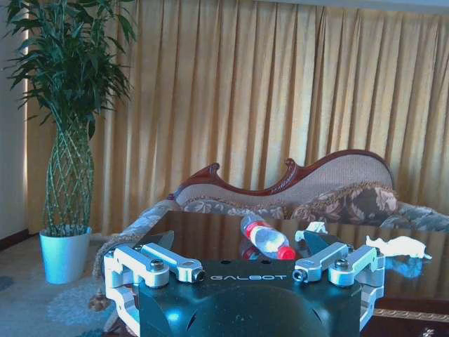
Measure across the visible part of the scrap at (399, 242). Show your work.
Actual size ≈ 4.8 cm
Endpoints: (398, 255), (400, 235)
Apparent size = sqrt((400 - 398)^2 + (255 - 235)^2) = 20 px
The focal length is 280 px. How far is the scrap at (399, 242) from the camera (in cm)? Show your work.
Depth = focal length * actual size / apparent size = 280 * 4.8 / 20 = 67.2 cm
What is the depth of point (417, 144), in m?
2.606
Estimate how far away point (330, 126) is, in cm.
263.0
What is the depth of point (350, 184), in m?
1.861
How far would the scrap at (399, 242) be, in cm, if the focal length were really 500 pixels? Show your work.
Depth = focal length * actual size / apparent size = 500 * 4.8 / 20 = 120.0 cm
